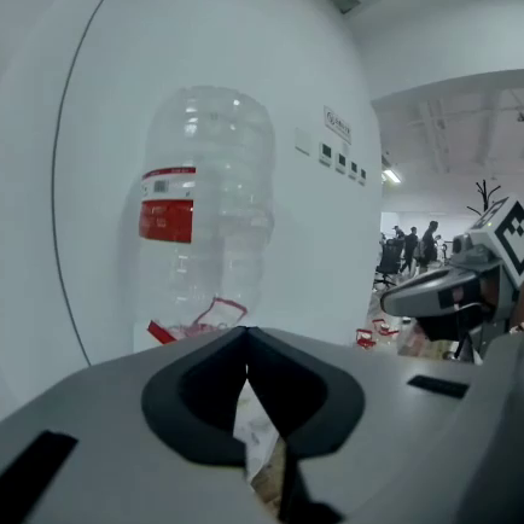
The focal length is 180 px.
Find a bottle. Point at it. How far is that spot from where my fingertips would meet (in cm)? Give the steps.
Where the fingertips would meet: pixel (252, 324), depth ~ 11.0 cm
Bottle: pixel (205, 226), depth ~ 24.2 cm
Ahead = object depth - fingertip depth = 24.2 - 11.0 = 13.2 cm
Right of the fingertips ~ -5.4 cm
Down from the fingertips ~ -7.3 cm
Straight-line distance = sqrt(ahead**2 + right**2 + down**2) = sqrt(13.2**2 + (-5.4)**2 + (-7.3)**2) = 16.0 cm
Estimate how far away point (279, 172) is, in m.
0.611
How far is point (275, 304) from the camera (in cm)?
66.7
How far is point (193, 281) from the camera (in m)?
0.272
